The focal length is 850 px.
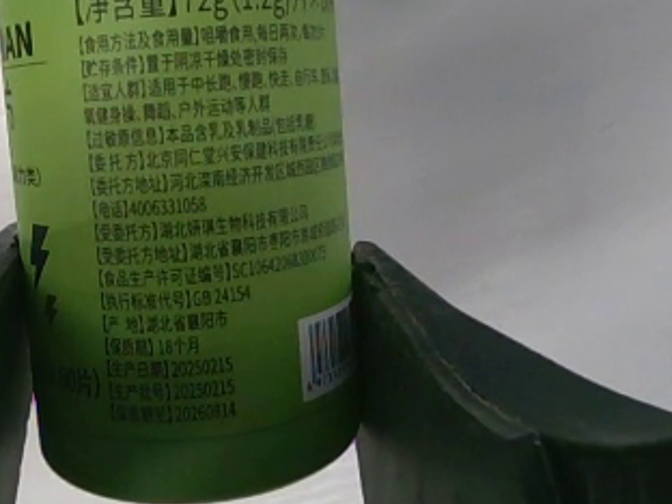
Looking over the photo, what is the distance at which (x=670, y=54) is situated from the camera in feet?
0.61

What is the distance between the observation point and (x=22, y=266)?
121 millimetres

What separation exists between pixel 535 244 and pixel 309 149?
0.336 ft

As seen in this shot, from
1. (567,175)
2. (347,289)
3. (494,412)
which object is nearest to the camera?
(494,412)

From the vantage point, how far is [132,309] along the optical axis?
105 mm

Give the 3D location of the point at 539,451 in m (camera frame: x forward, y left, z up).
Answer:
(0.066, -0.014, -0.014)

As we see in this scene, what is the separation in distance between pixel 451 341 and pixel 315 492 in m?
0.14

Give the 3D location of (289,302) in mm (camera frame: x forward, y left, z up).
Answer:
(111, 6, -6)

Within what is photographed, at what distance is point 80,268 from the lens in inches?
4.16

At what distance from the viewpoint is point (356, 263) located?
136 millimetres

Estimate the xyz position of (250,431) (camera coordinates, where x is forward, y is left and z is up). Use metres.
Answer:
(0.111, 0.011, -0.023)

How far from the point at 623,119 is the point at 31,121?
13.3 cm

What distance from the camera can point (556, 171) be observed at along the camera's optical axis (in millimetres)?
195

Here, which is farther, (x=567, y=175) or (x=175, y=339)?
(x=567, y=175)

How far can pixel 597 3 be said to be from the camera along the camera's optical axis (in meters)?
0.18

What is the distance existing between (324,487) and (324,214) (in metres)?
0.13

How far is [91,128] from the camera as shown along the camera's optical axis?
10.1cm

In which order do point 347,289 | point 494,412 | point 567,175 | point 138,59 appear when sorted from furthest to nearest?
point 567,175 → point 347,289 → point 138,59 → point 494,412

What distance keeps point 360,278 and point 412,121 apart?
0.241ft

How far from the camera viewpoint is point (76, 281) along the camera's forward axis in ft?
0.35

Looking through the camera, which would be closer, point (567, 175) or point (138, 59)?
point (138, 59)

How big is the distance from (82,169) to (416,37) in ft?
0.34

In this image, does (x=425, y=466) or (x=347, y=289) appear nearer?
(x=425, y=466)
